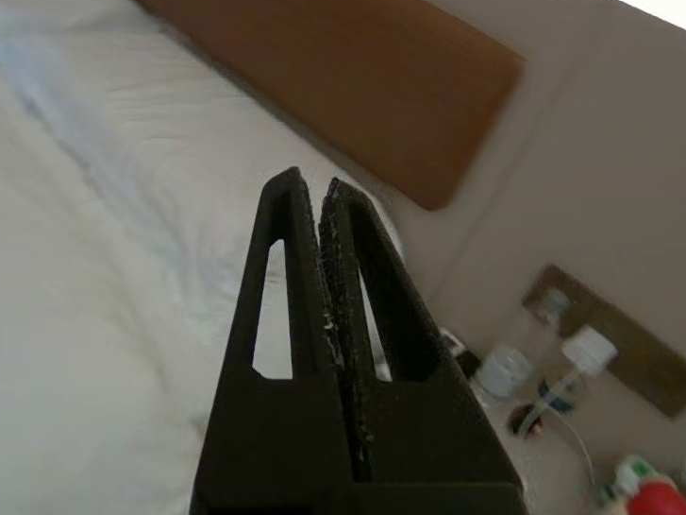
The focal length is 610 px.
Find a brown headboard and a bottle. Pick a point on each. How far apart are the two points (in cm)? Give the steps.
Brown headboard: at (382, 72), depth ~ 109.4 cm
Bottle: at (521, 351), depth ~ 101.1 cm
Gap in the image plane ~ 53.1 cm
Depth gap = 109.4 - 101.1 = 8.3 cm
Straight-line distance = sqrt(gap in the image plane**2 + depth gap**2) = sqrt(53.1**2 + 8.3**2) = 53.7 cm
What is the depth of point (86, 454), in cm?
61.8
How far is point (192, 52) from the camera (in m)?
1.482
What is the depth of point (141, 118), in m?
1.155
